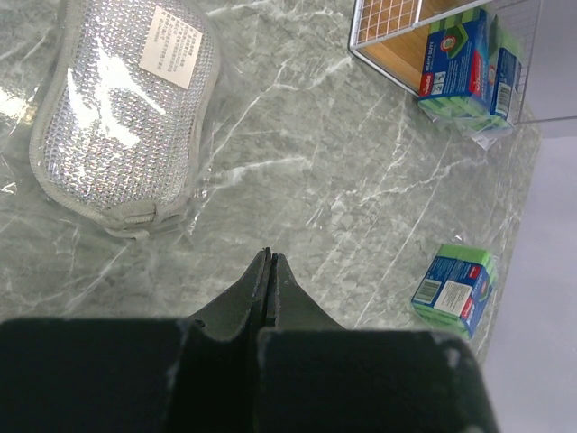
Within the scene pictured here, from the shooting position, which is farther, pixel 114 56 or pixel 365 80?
pixel 365 80

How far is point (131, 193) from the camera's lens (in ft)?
0.685

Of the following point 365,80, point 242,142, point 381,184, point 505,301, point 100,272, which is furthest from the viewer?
point 505,301

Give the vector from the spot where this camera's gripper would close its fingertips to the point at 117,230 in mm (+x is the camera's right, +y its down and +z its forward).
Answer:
(-98, -11, 66)

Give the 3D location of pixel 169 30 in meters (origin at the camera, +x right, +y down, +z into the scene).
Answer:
(-0.070, -0.113, 0.210)

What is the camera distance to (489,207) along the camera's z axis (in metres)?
0.669

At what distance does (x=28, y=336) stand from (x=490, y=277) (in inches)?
23.43

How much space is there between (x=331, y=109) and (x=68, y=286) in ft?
0.966

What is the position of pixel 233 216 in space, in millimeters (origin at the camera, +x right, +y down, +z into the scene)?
(-49, -2, 320)

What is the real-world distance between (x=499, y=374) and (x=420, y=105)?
613 mm

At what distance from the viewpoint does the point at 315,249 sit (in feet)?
1.279

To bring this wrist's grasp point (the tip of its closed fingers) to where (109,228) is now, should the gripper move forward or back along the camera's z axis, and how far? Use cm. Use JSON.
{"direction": "forward", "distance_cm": 6.4}

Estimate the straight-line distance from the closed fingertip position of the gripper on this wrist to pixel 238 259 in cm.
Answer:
18.4

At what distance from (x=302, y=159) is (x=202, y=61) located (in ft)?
0.524

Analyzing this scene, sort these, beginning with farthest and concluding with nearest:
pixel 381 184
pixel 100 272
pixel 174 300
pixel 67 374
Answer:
pixel 381 184, pixel 174 300, pixel 100 272, pixel 67 374

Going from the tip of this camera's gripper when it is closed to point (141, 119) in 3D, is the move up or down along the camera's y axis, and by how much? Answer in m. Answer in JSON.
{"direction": "up", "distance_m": 0.076}

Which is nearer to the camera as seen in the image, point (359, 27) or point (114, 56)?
point (114, 56)

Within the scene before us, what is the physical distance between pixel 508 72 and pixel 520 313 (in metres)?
0.522

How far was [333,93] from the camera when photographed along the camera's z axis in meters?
0.381

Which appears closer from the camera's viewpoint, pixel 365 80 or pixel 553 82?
pixel 365 80

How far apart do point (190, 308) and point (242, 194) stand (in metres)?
0.110

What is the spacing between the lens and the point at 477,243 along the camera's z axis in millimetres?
651

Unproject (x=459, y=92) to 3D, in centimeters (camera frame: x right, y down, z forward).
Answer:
(20.6, -15.1, 41.9)

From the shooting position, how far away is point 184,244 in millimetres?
293

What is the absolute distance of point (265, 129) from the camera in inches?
13.07

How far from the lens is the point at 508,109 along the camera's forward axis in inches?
19.00

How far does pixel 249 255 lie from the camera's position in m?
0.335
